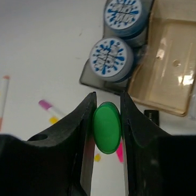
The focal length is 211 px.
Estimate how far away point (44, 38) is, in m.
0.462
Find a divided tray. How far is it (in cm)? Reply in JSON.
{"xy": [179, 64], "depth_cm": 33.2}
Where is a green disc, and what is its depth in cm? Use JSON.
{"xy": [106, 128], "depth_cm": 10.7}
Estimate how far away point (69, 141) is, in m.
0.067
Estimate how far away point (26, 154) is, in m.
0.035
